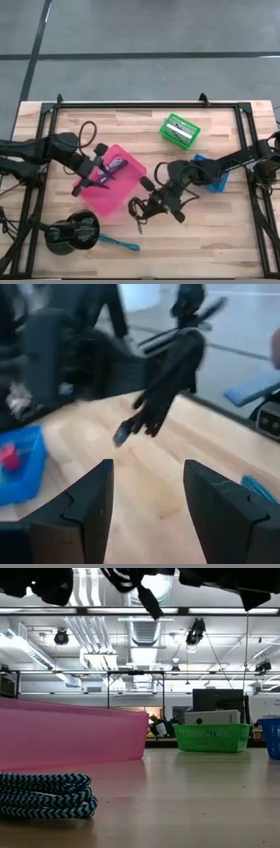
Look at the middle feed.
[request] Camera view: the blue basket near (x=4, y=474) left or right of the gripper?
A: right
B: left
[reply] B
[request] The red block near (x=9, y=457): nearer than 20 cm to the end effector's fingertips?
A: No
B: Yes
[reply] A
[request] in gripper-cam coordinates, is the blue basket near (x=4, y=474) an up move or a down move?
A: down
B: up
[reply] A
[request] How far ahead of the fingertips is the blue basket near (x=4, y=474), measured along the gripper's pointing direction?
A: 57.7 cm
B: 30.6 cm
[reply] B
